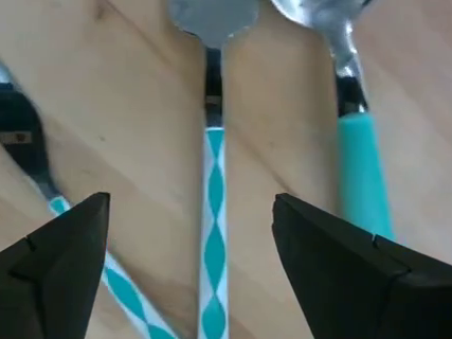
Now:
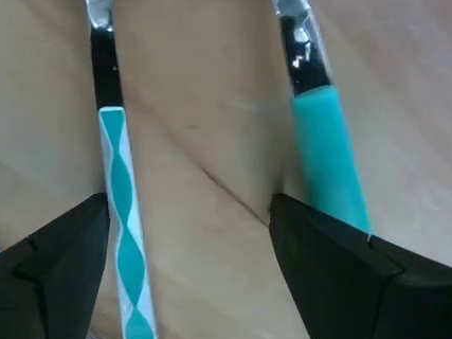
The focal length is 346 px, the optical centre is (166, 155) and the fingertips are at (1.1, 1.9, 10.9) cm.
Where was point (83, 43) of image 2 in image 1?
[198, 80]
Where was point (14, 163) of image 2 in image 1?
[128, 171]
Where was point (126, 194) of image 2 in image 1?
[218, 195]
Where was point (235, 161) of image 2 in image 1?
[302, 173]
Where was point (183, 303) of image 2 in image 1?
[251, 297]
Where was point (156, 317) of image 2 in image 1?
[227, 309]
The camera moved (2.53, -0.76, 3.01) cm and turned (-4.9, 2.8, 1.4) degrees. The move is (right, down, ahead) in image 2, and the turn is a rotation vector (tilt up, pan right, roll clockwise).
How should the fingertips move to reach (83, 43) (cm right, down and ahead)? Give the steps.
Match in image 1: (198, 80)
Lens distortion: small
Corrected for the turn = (198, 80) rotated by (4.9, -2.8, -1.4) degrees = (179, 48)
Shift in x = 179 - 83 = 96 px
Pixels from centre = 179 - 166 = 13 px
Depth = (focal length * move right - pixels from centre * move ahead) / shift = (346 * 2.53 - 13 * 3.01) / 96 = (875.38 - 39.13) / 96 = 836.25 / 96 = 8.7 cm
Right of the camera = (x - centre x) * depth / focal length = (83 - 166) * 8.7 / 346 = -2.1 cm
Down from the camera = (y - centre y) * depth / focal length = (43 - 155) * 8.7 / 346 = -2.8 cm
From the fingertips = (right, down, depth) - fingertips = (-2.1, -2.8, 8.7) - (1.1, 1.9, 10.9) = (-3.2, -4.7, -2.2) cm
Would closing now pinch that exact spot? no
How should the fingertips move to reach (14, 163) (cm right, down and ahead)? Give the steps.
Match in image 1: (128, 171)
Lens distortion: small
Corrected for the turn = (128, 171) rotated by (4.9, -2.8, -1.4) degrees = (111, 143)
Shift in x = 111 - 14 = 97 px
Pixels from centre = 111 - 166 = -55 px
Depth = (focal length * move right - pixels from centre * move ahead) / shift = (346 * 2.53 - (-55) * 3.01) / 97 = (875.38 - (-165.55)) / 97 = 1040.93 / 97 = 10.7 cm
Right of the camera = (x - centre x) * depth / focal length = (14 - 166) * 10.7 / 346 = -4.7 cm
Down from the camera = (y - centre y) * depth / focal length = (163 - 155) * 10.7 / 346 = 0.2 cm
From the fingertips = (right, down, depth) - fingertips = (-4.7, 0.2, 10.7) - (1.1, 1.9, 10.9) = (-5.8, -1.7, -0.2) cm
Would closing now pinch that exact spot? no
